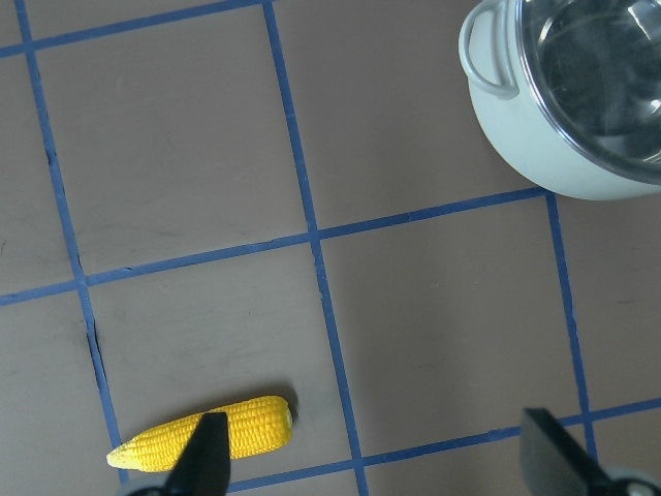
1. Tell me the distance between the camera and the point at 73,211.
A: 1765 mm
B: 245 mm
C: 914 mm
D: 473 mm
D
2. Guess how far the point at 198,125 is from the lens.
A: 207 mm
B: 469 mm
C: 312 mm
B
3. How far from the point at 130,279 is the point at 371,178?
A: 260 mm
B: 135 mm
A
4. What depth would a depth sensor at the camera report for the point at 435,279?
A: 1017 mm
B: 478 mm
B
5. Judge whether the point at 371,178 lies more than 200 mm away from the camera.
A: Yes
B: No
A
6. How far apart are the point at 65,443 and the point at 73,211 in real space, point to point?
A: 113 mm
B: 54 mm
C: 237 mm
D: 26 mm
C
